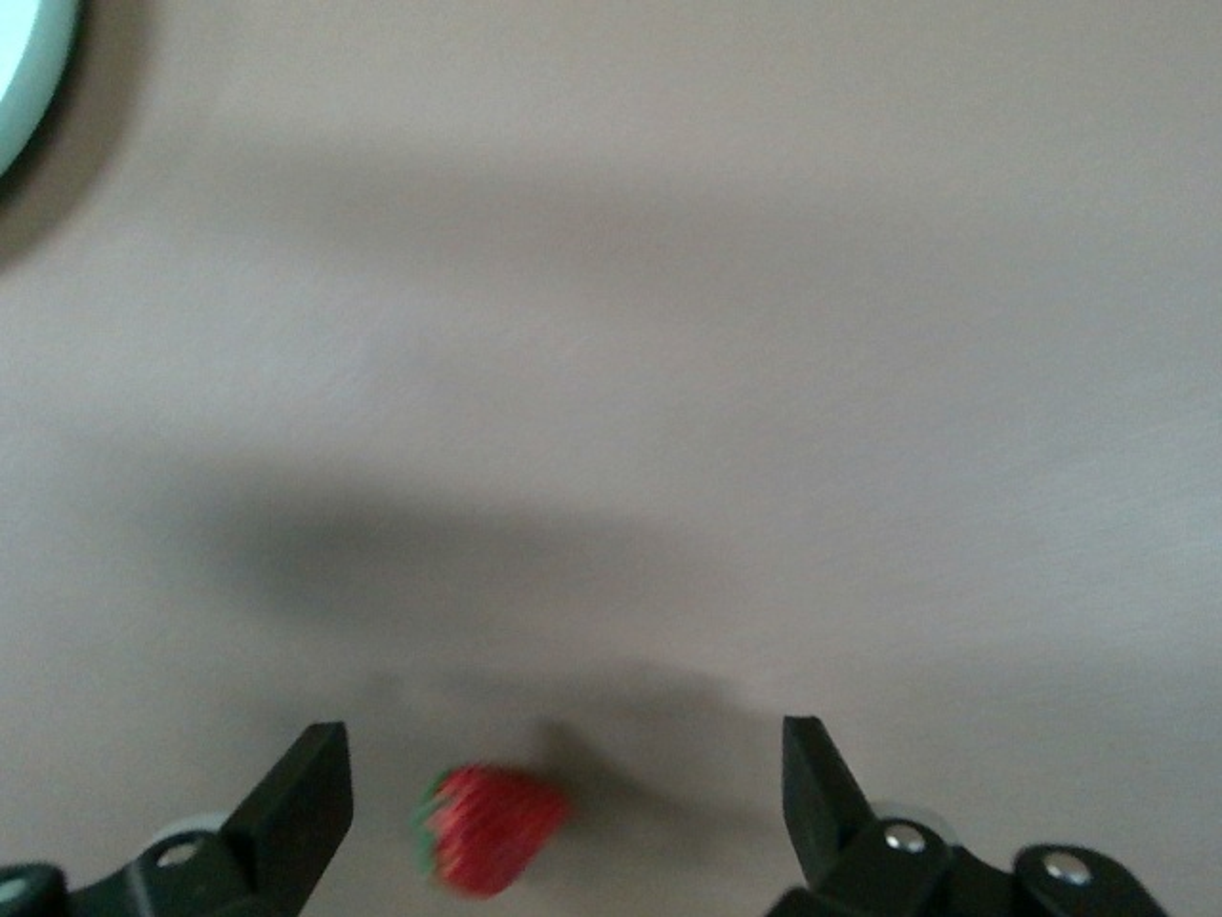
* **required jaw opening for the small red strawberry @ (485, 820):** 3cm
